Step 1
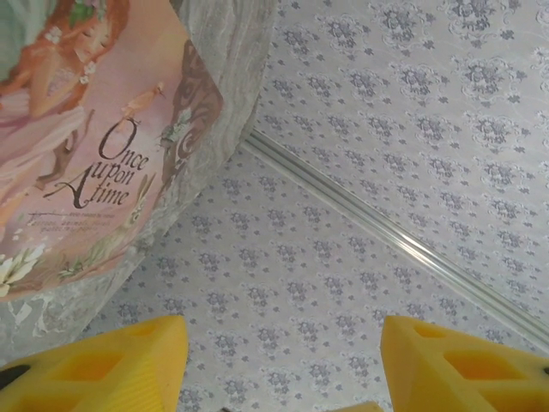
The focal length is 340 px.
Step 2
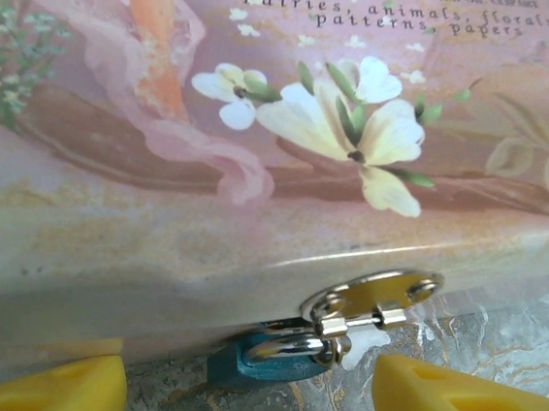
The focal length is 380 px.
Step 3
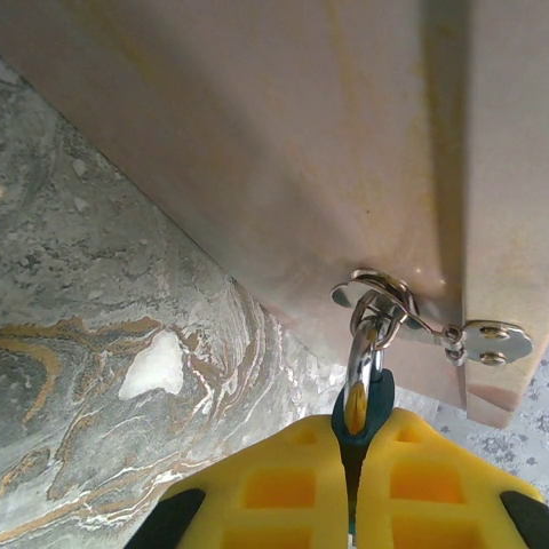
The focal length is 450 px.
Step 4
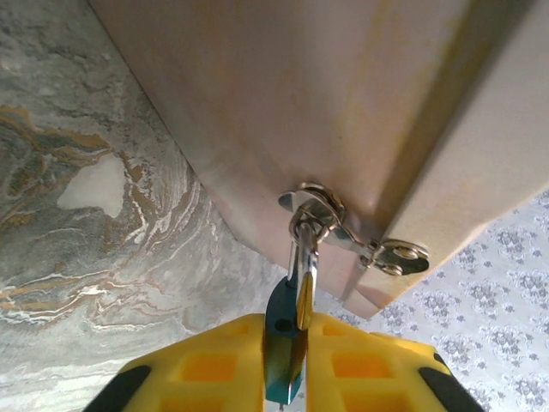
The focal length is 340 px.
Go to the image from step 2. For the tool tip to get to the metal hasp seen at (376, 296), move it 0.02 m right, 0.03 m up and 0.02 m back.
